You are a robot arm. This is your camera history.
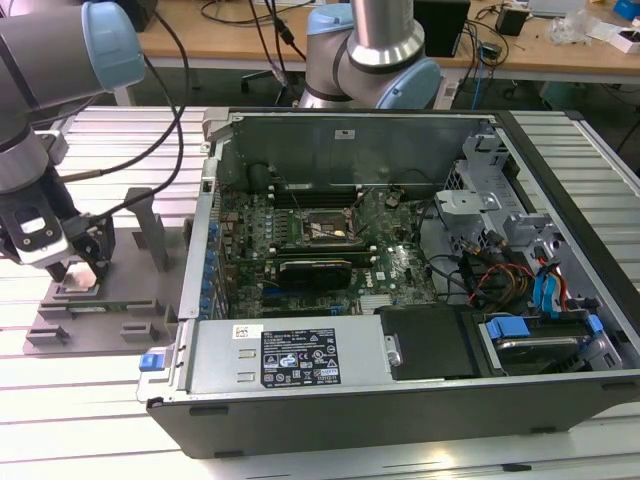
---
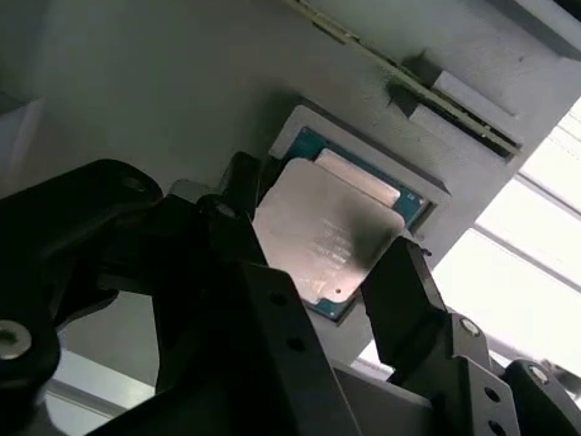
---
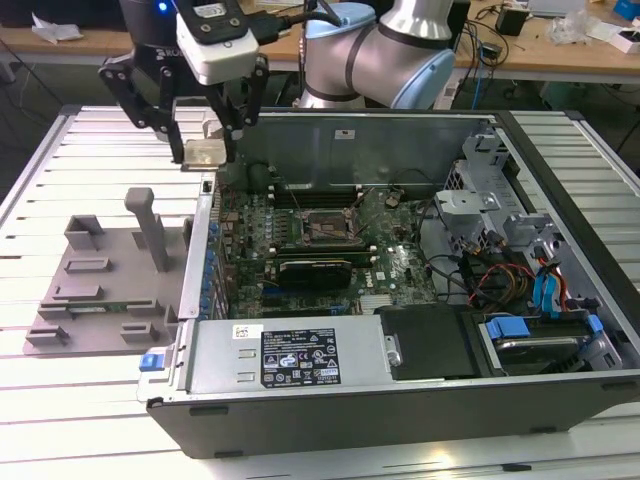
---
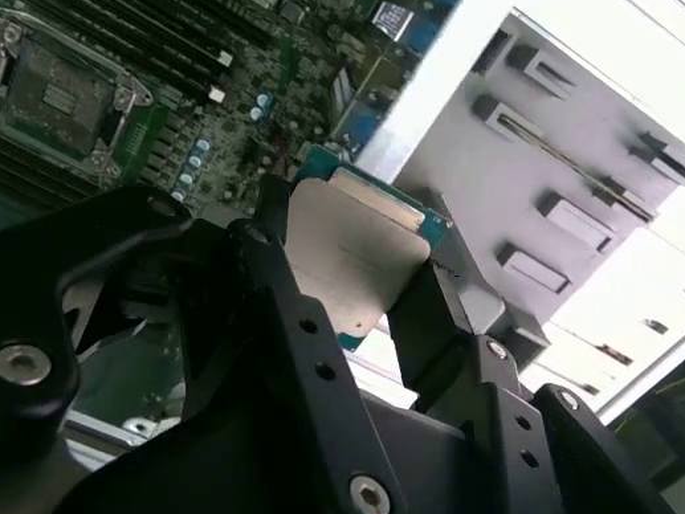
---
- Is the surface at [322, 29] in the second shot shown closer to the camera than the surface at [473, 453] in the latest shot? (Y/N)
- N.
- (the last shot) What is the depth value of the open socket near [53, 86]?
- Approximately 32.0 centimetres.
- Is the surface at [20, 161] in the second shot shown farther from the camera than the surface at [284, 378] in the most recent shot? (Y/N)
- Y.
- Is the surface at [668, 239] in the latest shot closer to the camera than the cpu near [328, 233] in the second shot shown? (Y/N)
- N.
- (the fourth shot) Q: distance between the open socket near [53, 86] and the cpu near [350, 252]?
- Approximately 27.4 centimetres.
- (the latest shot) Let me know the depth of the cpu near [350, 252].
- Approximately 14.6 centimetres.
